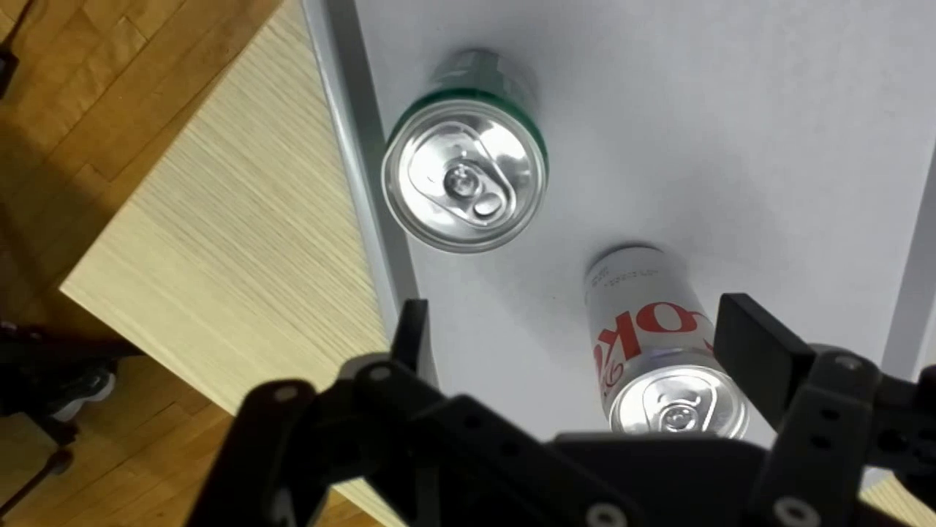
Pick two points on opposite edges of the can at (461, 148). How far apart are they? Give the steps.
True span: about 5.2 cm
Edge pixels: (406, 111), (540, 203)
Span in the image = sqrt((540 - 406)^2 + (203 - 111)^2) = 163 px
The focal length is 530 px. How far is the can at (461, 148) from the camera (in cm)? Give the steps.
Distance = focal length * true span / span in the image = 530 * 5.2 / 163 = 16.9 cm
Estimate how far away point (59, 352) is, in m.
1.244
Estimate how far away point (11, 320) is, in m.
1.384
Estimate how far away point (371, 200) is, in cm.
27.9
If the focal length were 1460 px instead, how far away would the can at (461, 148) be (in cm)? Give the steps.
Distance = focal length * true span / span in the image = 1460 * 5.2 / 163 = 46.6 cm
